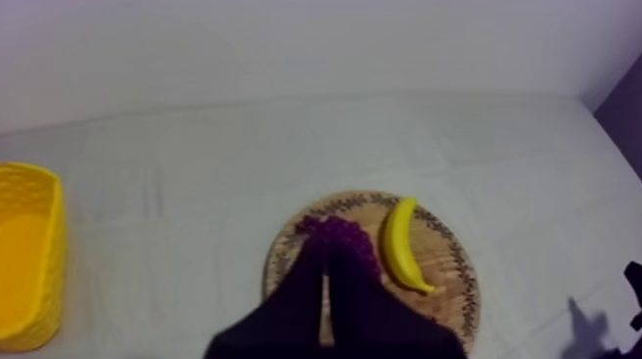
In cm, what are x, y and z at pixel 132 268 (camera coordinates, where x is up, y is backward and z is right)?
(-12.3, -47.2, -26.2)

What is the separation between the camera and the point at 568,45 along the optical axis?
2.832 ft

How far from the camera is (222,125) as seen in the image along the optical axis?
0.674 meters

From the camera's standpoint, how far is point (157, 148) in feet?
1.993

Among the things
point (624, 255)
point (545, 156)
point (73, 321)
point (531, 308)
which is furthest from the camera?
point (545, 156)

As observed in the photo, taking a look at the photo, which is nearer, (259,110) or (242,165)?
(242,165)

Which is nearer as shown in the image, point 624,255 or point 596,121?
point 624,255

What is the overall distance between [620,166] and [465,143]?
25.01 inches

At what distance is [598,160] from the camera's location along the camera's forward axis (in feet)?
2.949

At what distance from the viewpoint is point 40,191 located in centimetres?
40.4

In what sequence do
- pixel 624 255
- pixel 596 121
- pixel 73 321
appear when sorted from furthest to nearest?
pixel 596 121, pixel 624 255, pixel 73 321

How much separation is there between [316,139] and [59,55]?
482mm

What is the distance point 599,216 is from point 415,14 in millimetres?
644

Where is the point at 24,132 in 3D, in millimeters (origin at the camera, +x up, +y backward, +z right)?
(88, -543, -552)

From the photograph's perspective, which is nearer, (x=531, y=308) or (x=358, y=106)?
(x=531, y=308)

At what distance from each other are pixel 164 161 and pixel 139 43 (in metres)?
0.200

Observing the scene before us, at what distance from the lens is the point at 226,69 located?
628 mm

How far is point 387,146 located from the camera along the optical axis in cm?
73.5

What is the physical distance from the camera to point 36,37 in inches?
17.03

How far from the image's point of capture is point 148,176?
22.36 inches

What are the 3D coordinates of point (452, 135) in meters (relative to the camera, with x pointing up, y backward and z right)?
(0.098, -0.805, 0.292)

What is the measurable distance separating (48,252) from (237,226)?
28.2cm

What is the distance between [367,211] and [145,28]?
455 millimetres
